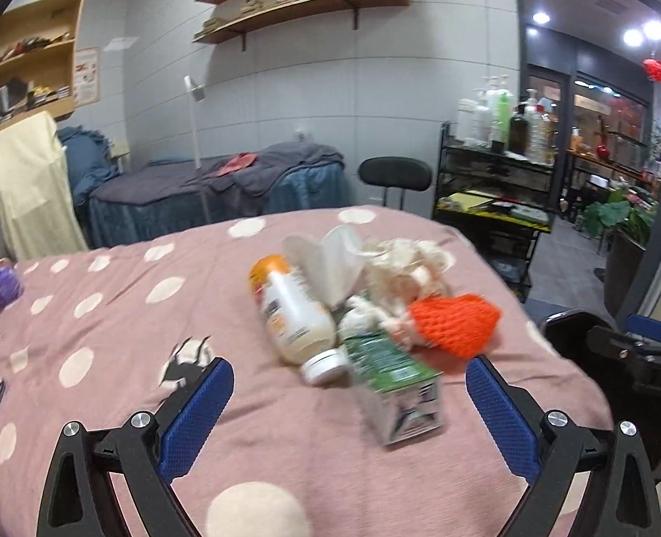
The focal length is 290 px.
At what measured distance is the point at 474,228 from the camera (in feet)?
2.71

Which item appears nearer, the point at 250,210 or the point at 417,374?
the point at 417,374

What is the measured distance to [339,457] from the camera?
0.556 feet

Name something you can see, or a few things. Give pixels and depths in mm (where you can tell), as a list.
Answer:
- orange foam net (454,328)
- pink dotted bedspread (113,338): 307 mm

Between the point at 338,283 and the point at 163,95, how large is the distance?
239.1 cm

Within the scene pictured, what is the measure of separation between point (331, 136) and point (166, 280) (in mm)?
1197

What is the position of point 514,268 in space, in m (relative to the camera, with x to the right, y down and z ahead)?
(0.575, -0.004, 0.785)

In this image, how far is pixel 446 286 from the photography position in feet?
1.11

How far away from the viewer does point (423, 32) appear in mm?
918

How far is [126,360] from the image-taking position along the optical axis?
0.27m

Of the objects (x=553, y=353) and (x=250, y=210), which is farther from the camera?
(x=250, y=210)

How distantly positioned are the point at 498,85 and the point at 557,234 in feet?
8.99

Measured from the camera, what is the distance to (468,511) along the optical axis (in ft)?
0.37

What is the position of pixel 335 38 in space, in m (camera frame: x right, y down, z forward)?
(-0.001, -1.120, 1.095)

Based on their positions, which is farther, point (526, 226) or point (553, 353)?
point (526, 226)

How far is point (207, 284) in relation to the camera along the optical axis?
1.261ft

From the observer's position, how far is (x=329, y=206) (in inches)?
45.65

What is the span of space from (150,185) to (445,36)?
155.0 cm
